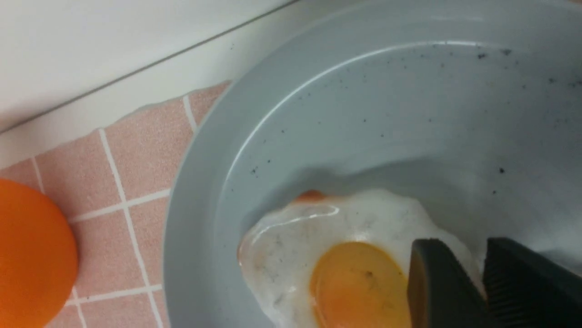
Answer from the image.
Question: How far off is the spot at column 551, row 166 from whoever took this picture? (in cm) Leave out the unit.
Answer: 12.8

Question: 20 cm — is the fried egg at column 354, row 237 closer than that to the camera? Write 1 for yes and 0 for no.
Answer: 1

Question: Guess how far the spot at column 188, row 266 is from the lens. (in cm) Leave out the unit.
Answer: 17.2

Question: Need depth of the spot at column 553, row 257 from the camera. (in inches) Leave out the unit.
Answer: 5.1

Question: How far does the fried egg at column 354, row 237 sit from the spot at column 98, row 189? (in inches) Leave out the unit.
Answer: 5.0

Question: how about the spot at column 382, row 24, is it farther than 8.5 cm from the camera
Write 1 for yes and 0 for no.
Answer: 1

